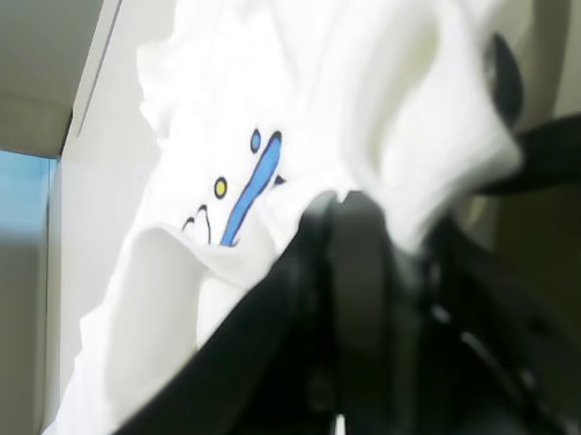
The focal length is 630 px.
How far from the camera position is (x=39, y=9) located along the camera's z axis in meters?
0.622

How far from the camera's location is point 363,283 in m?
0.095

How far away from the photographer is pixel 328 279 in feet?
0.319

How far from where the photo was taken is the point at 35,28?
63.6cm

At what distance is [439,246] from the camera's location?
0.326 feet
